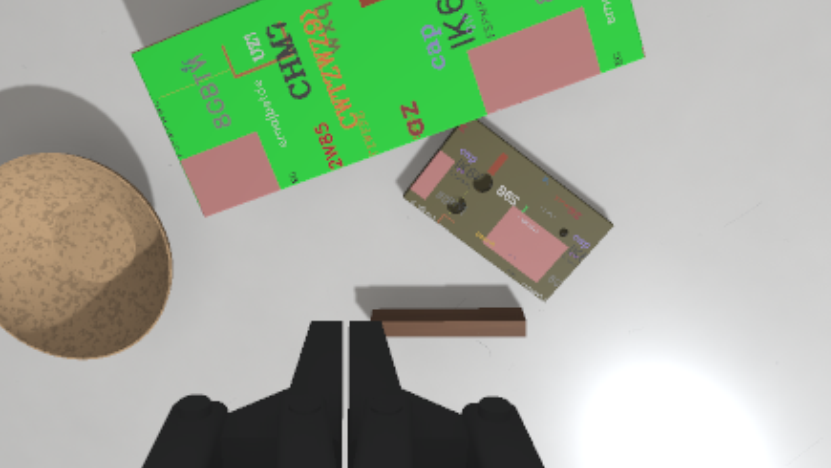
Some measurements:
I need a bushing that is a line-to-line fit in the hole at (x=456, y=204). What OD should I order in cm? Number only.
1.2
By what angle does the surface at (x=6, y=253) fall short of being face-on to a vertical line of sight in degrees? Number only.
43
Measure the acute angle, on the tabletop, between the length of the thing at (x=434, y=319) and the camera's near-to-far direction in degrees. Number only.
86
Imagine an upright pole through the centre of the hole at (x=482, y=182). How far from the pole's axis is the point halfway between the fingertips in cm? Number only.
5.8
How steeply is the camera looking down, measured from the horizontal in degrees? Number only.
74
